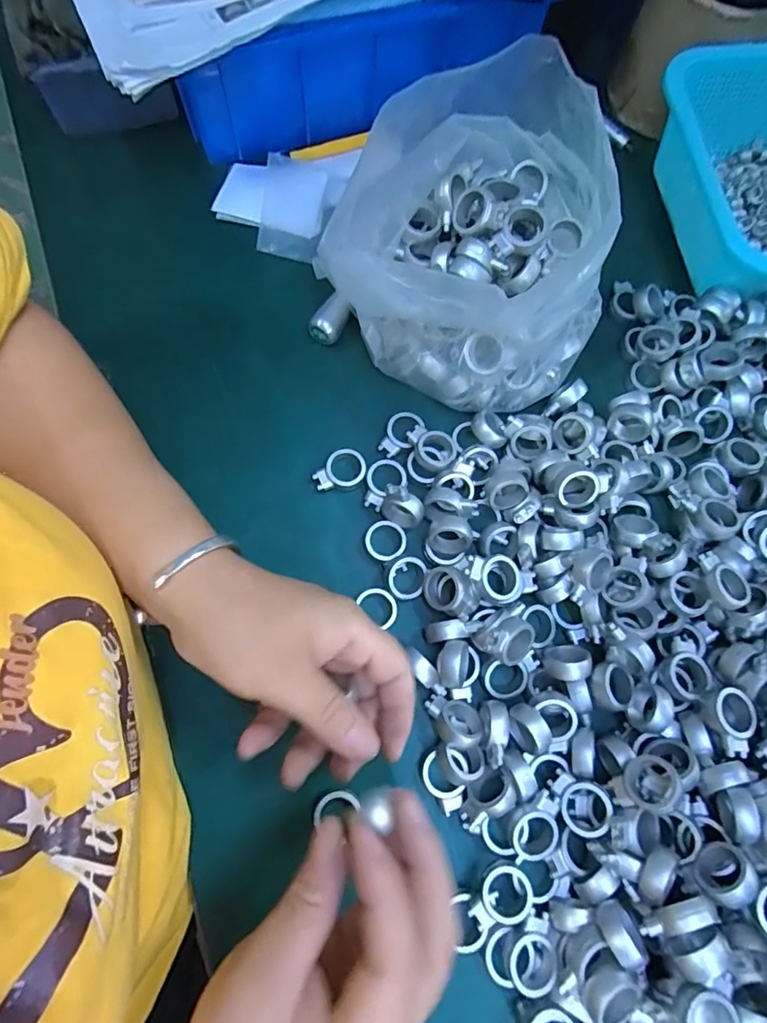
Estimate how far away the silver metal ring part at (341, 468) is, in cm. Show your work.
Endpoints: (312, 475), (366, 475)
Actual size ~ 3.5 cm
Size in the image = 366 - 312 = 54 px
Focal length ~ 520 px
Distance from the camera = focal length * actual size / size in the image = 520 * 3.5 / 54 = 33.7 cm
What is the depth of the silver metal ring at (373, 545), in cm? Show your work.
Endpoints: (385, 520), (385, 562)
Actual size ~ 2.6 cm
Size in the image = 562 - 520 = 42 px
Distance from the camera = focal length * actual size / size in the image = 520 * 2.6 / 42 = 32.2 cm
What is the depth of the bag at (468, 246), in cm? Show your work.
Endpoints: (518, 40), (518, 411)
Actual size ~ 22.9 cm
Size in the image = 411 - 40 = 371 px
Distance from the camera = focal length * actual size / size in the image = 520 * 22.9 / 371 = 32.1 cm
